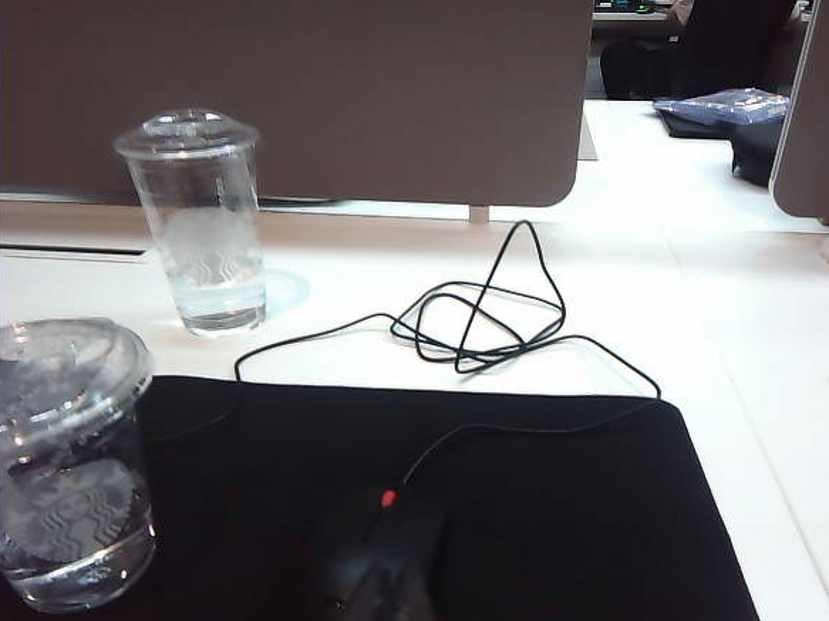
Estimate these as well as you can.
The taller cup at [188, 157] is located 40 centimetres from the end effector's fingertips.
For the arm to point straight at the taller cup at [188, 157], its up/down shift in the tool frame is 4 centimetres down.
